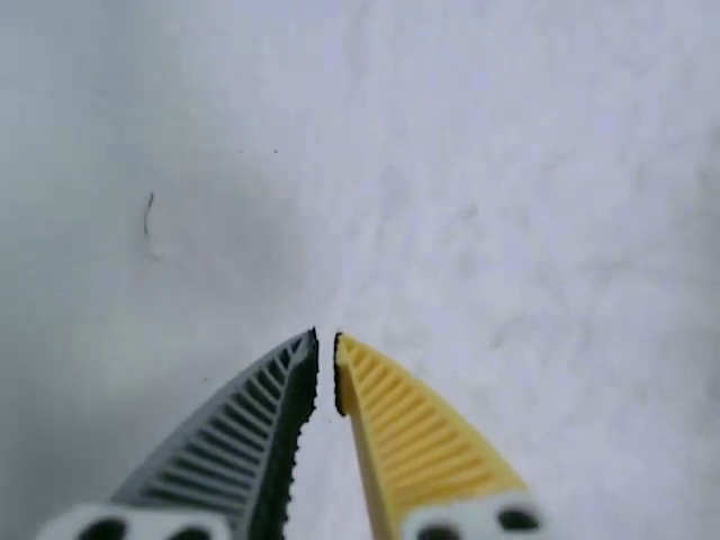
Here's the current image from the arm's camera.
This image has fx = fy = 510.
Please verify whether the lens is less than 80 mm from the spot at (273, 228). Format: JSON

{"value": false}

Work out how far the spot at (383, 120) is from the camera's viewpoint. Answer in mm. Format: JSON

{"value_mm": 163}

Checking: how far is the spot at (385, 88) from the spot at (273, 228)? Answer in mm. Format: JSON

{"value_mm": 58}

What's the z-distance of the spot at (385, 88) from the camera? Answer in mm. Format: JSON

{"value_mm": 162}

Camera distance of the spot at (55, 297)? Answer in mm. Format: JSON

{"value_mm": 172}

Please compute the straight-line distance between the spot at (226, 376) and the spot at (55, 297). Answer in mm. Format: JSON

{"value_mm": 64}

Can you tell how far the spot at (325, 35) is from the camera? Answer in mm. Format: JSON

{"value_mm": 164}

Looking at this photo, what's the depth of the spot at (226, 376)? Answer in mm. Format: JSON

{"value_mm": 167}

